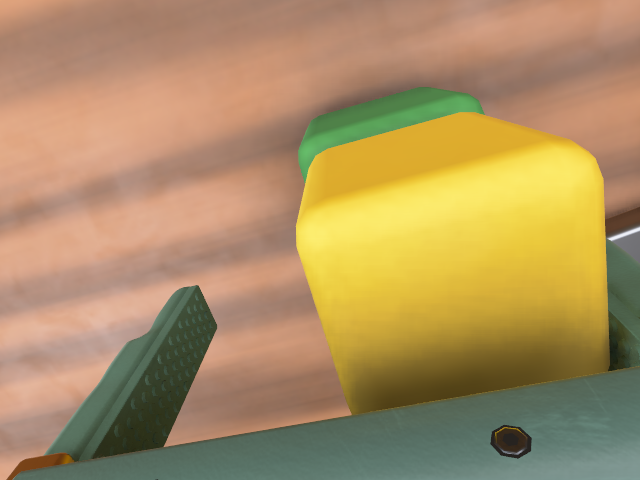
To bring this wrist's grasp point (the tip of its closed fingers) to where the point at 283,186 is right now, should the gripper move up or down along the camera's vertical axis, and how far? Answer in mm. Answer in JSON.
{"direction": "up", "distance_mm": 39}

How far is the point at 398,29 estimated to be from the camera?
7.40 inches

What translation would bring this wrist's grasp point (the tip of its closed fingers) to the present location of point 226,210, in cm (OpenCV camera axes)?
(-6.0, -2.7, 6.9)

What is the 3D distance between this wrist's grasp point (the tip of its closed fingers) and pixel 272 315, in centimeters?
10.4

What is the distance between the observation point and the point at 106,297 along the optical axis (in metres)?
0.242

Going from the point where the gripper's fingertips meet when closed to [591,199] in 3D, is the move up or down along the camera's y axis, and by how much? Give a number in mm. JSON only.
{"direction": "up", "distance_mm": 18}

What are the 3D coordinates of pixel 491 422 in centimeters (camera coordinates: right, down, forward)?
(2.3, 2.4, 5.6)

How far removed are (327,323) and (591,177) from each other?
51mm

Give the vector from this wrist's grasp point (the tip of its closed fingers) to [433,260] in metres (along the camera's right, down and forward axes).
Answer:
(0.008, -0.008, -0.079)

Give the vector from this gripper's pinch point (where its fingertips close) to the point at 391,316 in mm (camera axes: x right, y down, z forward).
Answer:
(2, 2, -75)

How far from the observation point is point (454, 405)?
6.0cm

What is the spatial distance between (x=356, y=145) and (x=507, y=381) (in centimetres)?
6.9

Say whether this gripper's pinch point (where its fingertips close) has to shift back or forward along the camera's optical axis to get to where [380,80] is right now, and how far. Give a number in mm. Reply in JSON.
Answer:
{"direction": "forward", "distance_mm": 44}

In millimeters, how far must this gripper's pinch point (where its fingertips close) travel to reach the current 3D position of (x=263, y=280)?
95

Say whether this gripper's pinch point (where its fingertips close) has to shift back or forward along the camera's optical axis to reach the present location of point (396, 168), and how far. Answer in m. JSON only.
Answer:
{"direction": "back", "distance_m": 0.069}

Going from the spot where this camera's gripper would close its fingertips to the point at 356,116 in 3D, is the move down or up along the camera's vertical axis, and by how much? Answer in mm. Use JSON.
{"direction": "up", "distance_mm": 56}

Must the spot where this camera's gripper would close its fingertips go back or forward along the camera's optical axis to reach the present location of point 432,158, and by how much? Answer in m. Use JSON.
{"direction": "back", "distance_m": 0.070}

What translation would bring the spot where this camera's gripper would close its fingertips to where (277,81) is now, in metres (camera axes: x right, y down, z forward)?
(-0.031, -0.085, 0.045)

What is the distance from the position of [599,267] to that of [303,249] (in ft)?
0.170

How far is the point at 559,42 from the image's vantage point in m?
0.188
